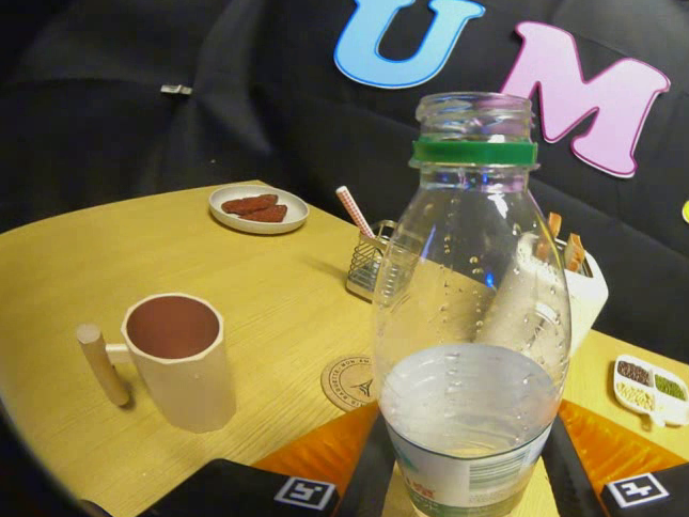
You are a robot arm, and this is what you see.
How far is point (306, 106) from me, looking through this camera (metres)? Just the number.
0.789

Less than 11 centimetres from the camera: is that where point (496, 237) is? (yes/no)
yes

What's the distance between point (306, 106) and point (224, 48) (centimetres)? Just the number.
41.6

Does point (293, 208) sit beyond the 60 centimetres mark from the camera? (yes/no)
yes

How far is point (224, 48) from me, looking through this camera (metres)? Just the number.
0.827

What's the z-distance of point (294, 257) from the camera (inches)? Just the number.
22.5

